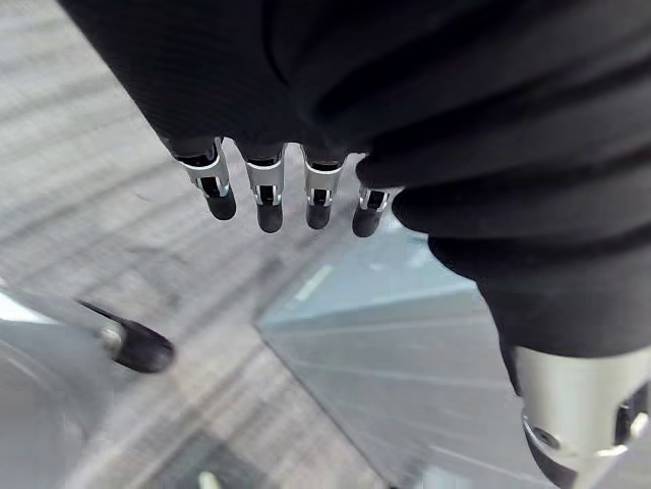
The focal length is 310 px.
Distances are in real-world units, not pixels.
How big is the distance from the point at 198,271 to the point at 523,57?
611 mm

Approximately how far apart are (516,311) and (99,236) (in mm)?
629

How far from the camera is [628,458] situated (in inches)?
10.00

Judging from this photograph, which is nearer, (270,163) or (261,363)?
(270,163)

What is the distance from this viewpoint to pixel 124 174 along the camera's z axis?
56.3cm

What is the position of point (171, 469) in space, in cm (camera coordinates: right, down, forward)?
(-26.4, 34.7, 49.8)

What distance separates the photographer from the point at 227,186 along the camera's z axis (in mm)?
158

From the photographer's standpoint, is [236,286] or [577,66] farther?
[236,286]

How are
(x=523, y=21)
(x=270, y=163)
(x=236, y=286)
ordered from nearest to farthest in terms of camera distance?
1. (x=523, y=21)
2. (x=270, y=163)
3. (x=236, y=286)

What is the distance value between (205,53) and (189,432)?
60.8 cm

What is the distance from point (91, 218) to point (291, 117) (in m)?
0.60

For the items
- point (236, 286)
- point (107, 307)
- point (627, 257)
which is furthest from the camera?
point (236, 286)

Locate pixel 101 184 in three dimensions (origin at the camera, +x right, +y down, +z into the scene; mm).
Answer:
(-412, -122, 544)

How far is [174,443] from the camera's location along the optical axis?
0.51 m

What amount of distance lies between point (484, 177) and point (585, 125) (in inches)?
0.67

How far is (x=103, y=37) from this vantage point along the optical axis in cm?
6.5

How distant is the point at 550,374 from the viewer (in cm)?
8.1

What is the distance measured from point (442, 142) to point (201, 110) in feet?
0.20

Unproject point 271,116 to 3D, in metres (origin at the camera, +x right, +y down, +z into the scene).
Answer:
(-0.017, -0.037, 0.082)

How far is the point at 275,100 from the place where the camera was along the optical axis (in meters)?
0.07

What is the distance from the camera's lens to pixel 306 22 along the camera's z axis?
5.4cm

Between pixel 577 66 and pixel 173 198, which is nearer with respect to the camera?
pixel 577 66

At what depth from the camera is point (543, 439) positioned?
0.411 feet
